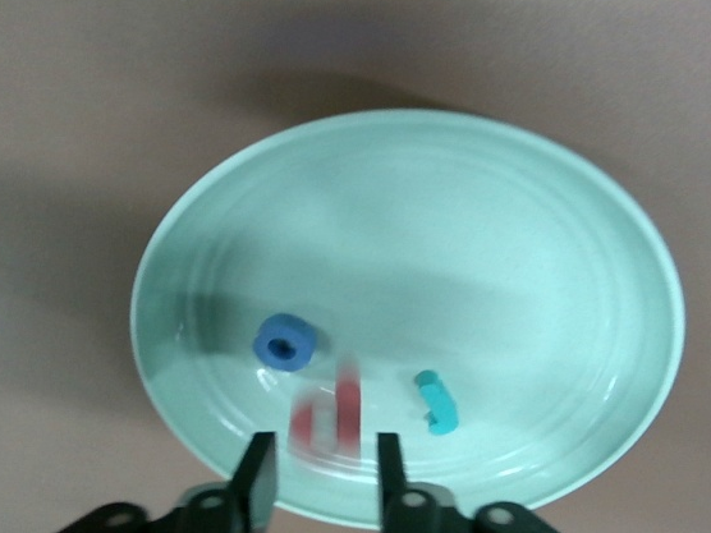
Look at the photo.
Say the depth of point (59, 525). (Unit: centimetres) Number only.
30.1
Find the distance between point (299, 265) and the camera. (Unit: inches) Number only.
7.4
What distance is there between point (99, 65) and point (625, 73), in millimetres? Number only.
164
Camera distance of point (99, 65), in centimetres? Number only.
15.8
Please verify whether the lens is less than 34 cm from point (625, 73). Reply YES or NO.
YES
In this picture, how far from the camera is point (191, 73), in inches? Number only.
6.2
